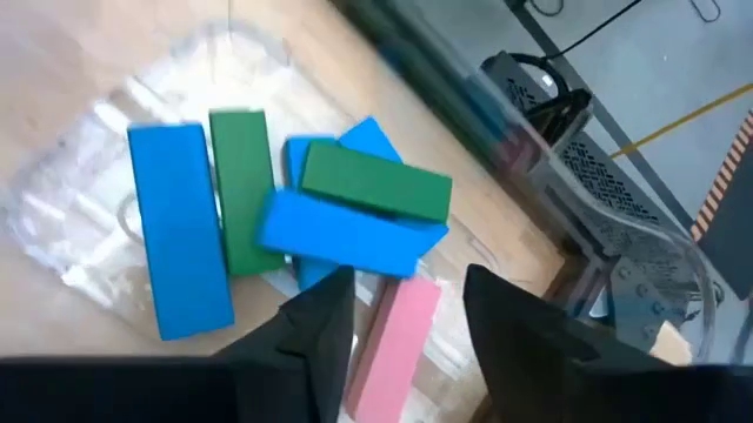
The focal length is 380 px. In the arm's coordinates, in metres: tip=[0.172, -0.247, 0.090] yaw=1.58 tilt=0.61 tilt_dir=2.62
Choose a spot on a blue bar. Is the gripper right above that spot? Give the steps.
Blue bar: pixel (168, 147)
Going straight down, the gripper lands at: (337, 276)
Offset right in the image ≈ -0.080 m
Offset up in the image ≈ 0.054 m
Image right, in the arm's axes = (cos(yaw), sin(yaw)) = (cos(1.58), sin(1.58)) = (-0.009, 1.000)
Image up, in the arm's axes = (-sin(yaw), cos(yaw)) = (-1.000, -0.009)
Move = offset right * image right + offset up * image up = -0.080 * (-0.009, 1.000) + 0.054 * (-1.000, -0.009) = (-0.053, -0.080) m
New position = tip + move = (0.172, -0.247) + (-0.053, -0.080) = (0.119, -0.327) m
Length of the move = sqrt((-0.053)^2 + (-0.080)^2) = 0.096 m
Lined up (within 0.02 m)? 0.096 >= 0.02, so no
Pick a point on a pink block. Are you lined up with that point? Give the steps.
Pink block: pixel (380, 387)
Going straight down, the gripper lands at: (337, 276)
Offset right in the image ≈ 0.021 m
Offset up in the image ≈ -0.054 m
Image right, in the arm's axes = (cos(yaw), sin(yaw)) = (cos(1.58), sin(1.58)) = (-0.009, 1.000)
Image up, in the arm's axes = (-sin(yaw), cos(yaw)) = (-1.000, -0.009)
Move = offset right * image right + offset up * image up = 0.021 * (-0.009, 1.000) + (-0.054) * (-1.000, -0.009) = (0.054, 0.021) m
New position = tip + move = (0.172, -0.247) + (0.054, 0.021) = (0.226, -0.226) m
Length of the move = sqrt(0.054^2 + 0.021^2) = 0.058 m
Lined up (within 0.02 m)? 0.058 >= 0.02, so no
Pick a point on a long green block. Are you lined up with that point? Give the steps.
Long green block: pixel (380, 186)
Going straight down, the gripper lands at: (337, 276)
Offset right in the image ≈ 0.011 m
Offset up in the image ≈ 0.042 m
Image right, in the arm's axes = (cos(yaw), sin(yaw)) = (cos(1.58), sin(1.58)) = (-0.009, 1.000)
Image up, in the arm's axes = (-sin(yaw), cos(yaw)) = (-1.000, -0.009)
Move = offset right * image right + offset up * image up = 0.011 * (-0.009, 1.000) + 0.042 * (-1.000, -0.009) = (-0.042, 0.011) m
New position = tip + move = (0.172, -0.247) + (-0.042, 0.011) = (0.130, -0.236) m
Length of the move = sqrt((-0.042)^2 + 0.011^2) = 0.043 m
Lined up (within 0.02 m)? 0.043 >= 0.02, so no
